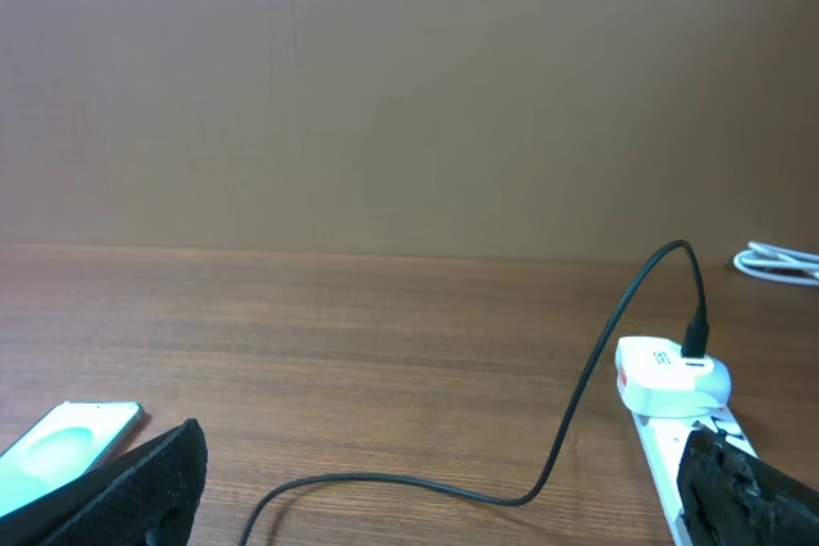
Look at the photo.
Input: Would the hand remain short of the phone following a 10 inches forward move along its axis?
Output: no
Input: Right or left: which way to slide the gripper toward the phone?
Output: left
